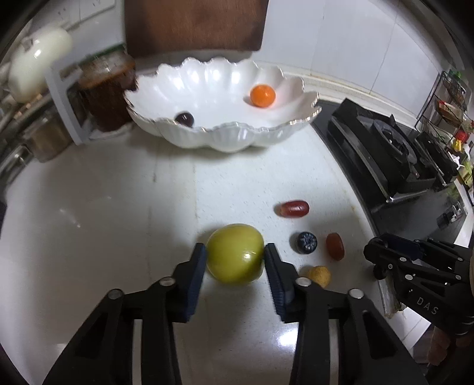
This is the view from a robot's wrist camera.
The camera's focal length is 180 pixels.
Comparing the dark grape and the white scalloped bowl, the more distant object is the white scalloped bowl.
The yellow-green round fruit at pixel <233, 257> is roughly thirty-four millimetres across.
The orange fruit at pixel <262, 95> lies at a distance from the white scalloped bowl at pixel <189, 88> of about one hundred thirty-nine millimetres.
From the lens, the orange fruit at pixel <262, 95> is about two hundred sixty-four millimetres away.
